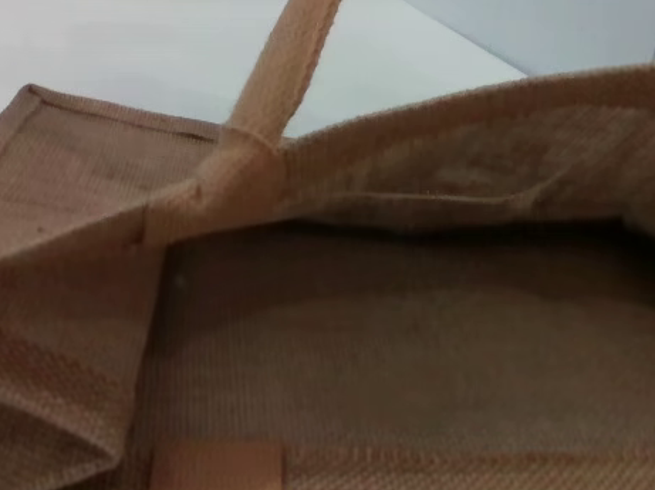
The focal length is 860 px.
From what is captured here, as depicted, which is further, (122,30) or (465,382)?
(122,30)

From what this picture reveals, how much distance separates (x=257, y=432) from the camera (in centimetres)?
27.3

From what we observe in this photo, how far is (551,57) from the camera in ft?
1.965

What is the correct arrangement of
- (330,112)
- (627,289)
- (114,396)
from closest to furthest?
(114,396), (627,289), (330,112)

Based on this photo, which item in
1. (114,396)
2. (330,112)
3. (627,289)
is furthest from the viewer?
(330,112)

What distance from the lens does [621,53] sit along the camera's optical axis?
0.540m

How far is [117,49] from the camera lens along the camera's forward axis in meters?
0.601

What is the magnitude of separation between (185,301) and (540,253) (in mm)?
164

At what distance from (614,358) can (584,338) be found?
1.4 cm

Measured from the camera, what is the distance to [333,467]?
264 millimetres

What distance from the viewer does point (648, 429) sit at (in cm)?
29.5

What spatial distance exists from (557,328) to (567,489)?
86 mm

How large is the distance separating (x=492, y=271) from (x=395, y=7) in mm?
442

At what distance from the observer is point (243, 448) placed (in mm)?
266

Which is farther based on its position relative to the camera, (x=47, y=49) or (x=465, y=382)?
(x=47, y=49)

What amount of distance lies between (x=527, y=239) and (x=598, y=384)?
102mm

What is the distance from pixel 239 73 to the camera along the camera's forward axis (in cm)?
58.0

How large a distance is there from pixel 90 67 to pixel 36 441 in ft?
1.183

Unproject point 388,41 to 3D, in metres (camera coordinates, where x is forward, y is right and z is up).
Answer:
(0.662, 0.047, 0.157)

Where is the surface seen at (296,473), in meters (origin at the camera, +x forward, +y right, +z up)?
(0.260, -0.009, -0.069)

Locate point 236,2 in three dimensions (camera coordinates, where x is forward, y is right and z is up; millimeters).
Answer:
(741, -79, 211)

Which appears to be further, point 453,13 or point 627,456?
point 453,13

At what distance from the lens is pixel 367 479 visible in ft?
0.860
